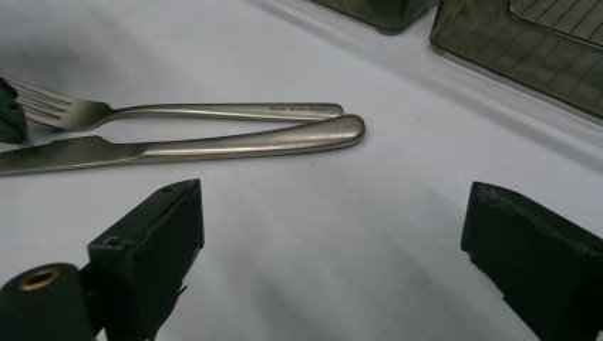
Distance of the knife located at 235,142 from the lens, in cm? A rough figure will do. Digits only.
15

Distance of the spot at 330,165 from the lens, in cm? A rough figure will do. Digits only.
14

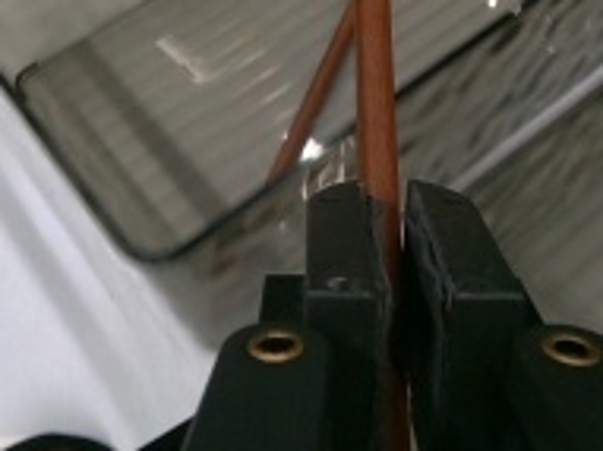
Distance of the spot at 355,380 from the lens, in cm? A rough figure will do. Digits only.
8

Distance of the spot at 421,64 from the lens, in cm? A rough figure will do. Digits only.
26

